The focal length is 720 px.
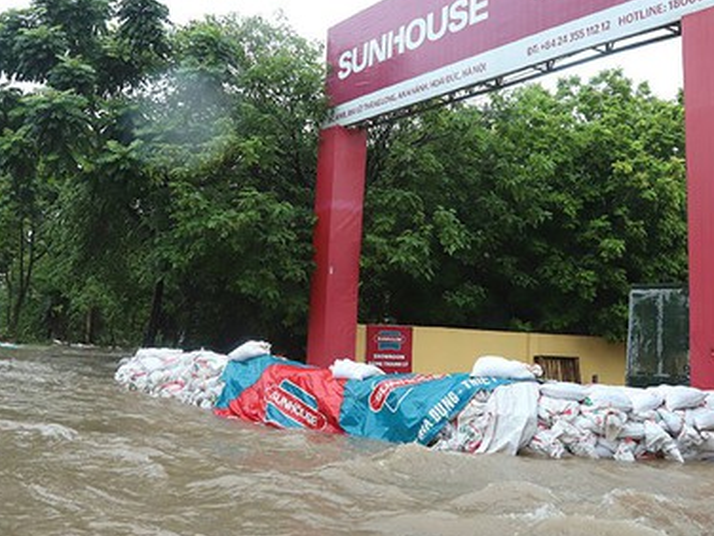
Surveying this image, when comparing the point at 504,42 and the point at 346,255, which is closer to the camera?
the point at 504,42

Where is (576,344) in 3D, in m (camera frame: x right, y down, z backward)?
(4.81, 1.67, -16.08)

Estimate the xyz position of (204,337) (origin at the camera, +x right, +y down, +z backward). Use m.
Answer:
(-3.88, 1.74, -18.49)

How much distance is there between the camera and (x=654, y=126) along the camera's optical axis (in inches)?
680

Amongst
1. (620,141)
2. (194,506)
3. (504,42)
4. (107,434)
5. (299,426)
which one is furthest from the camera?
(620,141)

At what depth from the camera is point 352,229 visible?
1389cm

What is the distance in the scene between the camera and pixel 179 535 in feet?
12.3

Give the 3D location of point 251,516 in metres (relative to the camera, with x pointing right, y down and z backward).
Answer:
(-0.60, 1.41, -4.22)

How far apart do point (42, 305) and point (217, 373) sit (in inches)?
855

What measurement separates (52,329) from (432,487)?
92.9ft

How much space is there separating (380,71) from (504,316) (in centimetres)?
698

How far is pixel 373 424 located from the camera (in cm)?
791

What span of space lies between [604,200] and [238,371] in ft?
32.9

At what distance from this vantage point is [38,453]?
228 inches

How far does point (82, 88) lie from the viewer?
624 inches

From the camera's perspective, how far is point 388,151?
615 inches

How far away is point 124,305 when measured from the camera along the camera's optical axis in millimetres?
20226

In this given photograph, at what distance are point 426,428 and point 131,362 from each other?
24.3 feet

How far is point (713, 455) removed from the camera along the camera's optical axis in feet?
24.0

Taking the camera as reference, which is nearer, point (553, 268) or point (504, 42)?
point (504, 42)

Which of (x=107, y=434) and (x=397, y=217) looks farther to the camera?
(x=397, y=217)

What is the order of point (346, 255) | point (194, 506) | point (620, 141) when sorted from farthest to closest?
1. point (620, 141)
2. point (346, 255)
3. point (194, 506)

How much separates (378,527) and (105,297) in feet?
60.4
